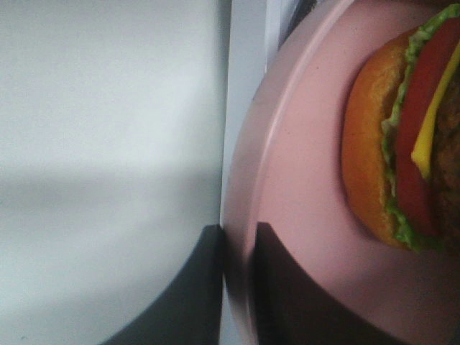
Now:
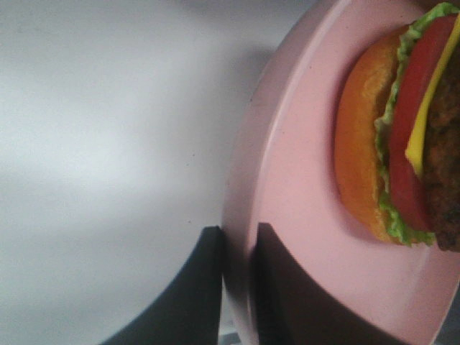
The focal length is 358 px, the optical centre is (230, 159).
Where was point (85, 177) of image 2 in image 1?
out of view
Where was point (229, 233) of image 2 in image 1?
on the gripper
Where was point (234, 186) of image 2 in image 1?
moved
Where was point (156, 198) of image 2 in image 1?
out of view
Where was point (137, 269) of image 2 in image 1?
out of view
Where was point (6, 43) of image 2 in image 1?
out of view
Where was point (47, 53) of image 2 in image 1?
out of view
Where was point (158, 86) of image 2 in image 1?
out of view
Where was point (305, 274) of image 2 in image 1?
on the gripper
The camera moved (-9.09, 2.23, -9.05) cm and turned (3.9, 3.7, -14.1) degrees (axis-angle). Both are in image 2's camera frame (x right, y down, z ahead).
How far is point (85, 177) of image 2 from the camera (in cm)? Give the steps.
Same point in image 1: out of view, so can't triangulate
Depth ≈ 19.4 cm
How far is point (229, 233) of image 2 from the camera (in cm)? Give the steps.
Same point in image 1: it moves with the camera, so can't triangulate
Depth ≈ 10.9 cm
